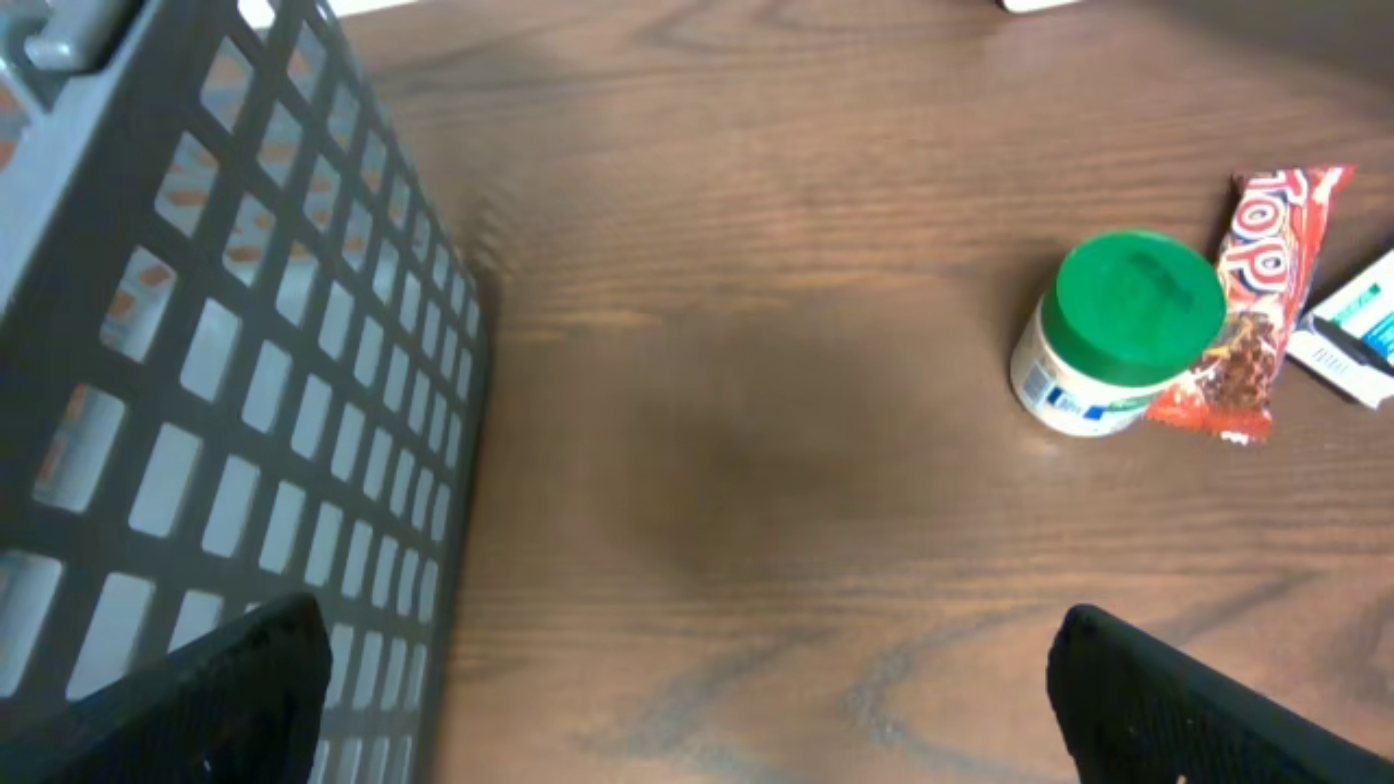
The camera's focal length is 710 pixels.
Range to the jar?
The jar sits about 287 mm away.

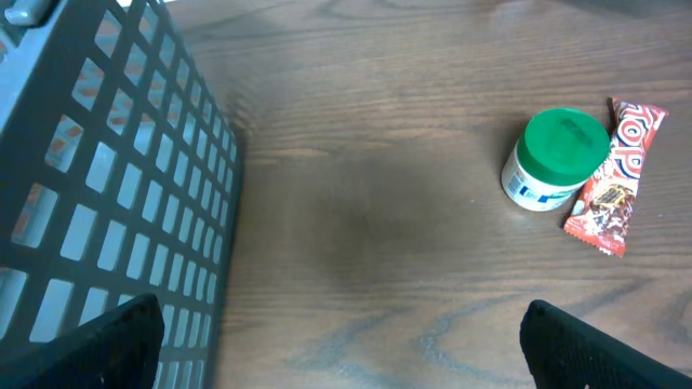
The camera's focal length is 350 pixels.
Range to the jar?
The jar sits about 288 mm away.

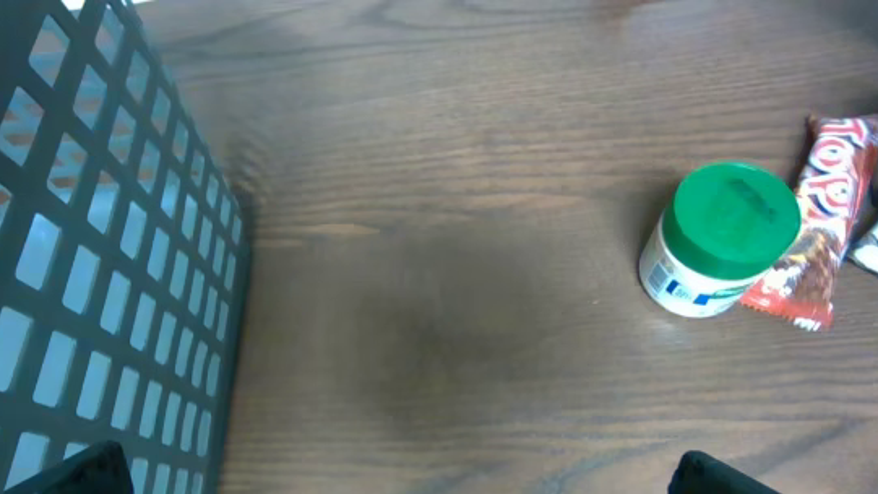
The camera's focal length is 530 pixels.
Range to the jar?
The jar sits about 286 mm away.

